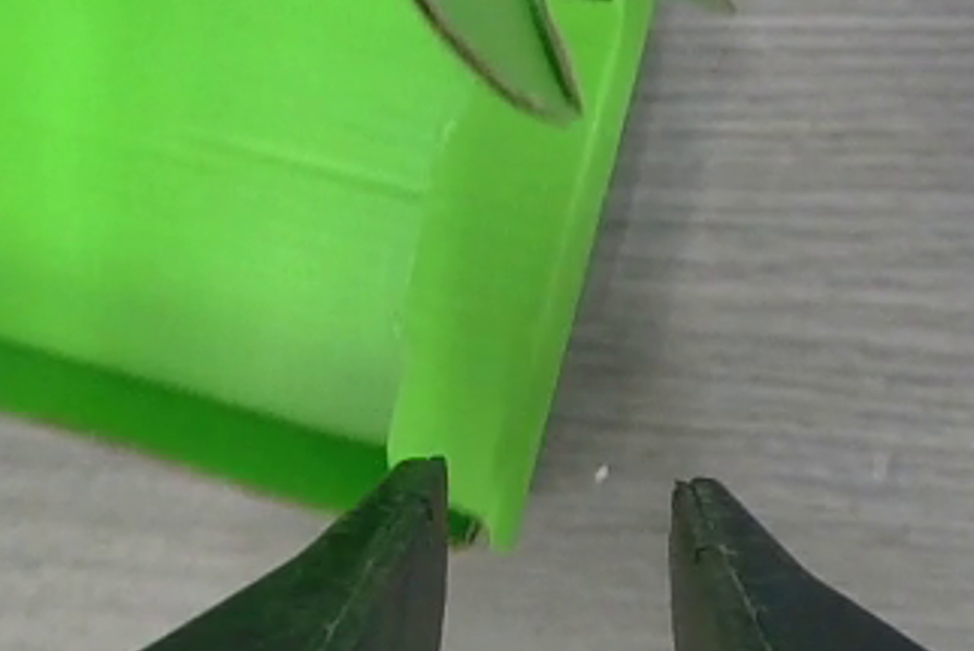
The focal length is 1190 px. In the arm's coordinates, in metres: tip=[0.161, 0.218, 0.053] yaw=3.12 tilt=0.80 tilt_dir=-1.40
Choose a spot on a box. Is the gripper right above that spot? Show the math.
Box: pixel (179, 213)
Where the gripper would land: (608, 450)
Gap right in the picture: about -0.072 m
Gap up in the picture: about 0.037 m
Picture right, in the arm's axes = (cos(yaw), sin(yaw)) = (cos(3.12), sin(3.12)) = (-1.000, 0.022)
Picture up, in the arm's axes = (-sin(yaw), cos(yaw)) = (-0.022, -1.000)
Move = gap right * picture right + gap up * picture up = -0.072 * (-1.000, 0.022) + 0.037 * (-0.022, -1.000) = (0.071, -0.039) m
New position = tip + move = (0.161, 0.218) + (0.071, -0.039) = (0.232, 0.179) m
Length of the move = sqrt(0.071^2 + (-0.039)^2) = 0.081 m
Lined up (within 0.02 m)? 0.081 >= 0.02, so no
